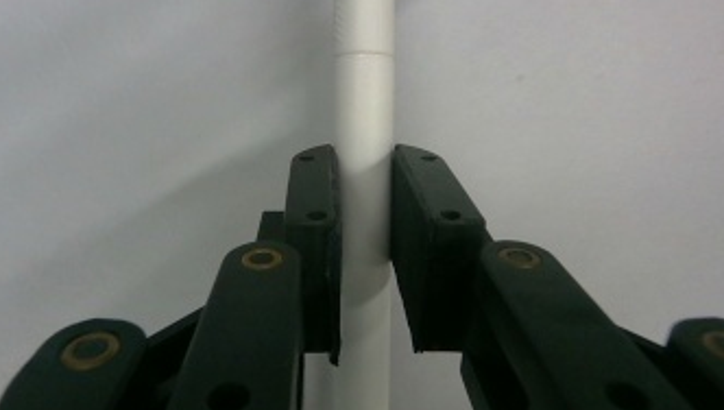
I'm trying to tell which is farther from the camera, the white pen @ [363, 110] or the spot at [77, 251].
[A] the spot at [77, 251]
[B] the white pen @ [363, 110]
[A] the spot at [77, 251]
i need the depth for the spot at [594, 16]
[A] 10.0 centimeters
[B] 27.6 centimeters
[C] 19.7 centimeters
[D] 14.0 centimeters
[D] 14.0 centimeters
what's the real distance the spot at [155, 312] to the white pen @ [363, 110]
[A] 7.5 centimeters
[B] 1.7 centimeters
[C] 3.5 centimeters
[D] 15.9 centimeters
[A] 7.5 centimeters
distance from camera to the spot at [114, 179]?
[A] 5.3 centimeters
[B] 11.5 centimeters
[B] 11.5 centimeters
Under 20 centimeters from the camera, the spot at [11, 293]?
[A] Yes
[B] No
[A] Yes
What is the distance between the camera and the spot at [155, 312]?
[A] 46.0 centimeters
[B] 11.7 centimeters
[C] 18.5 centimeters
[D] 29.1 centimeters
[B] 11.7 centimeters
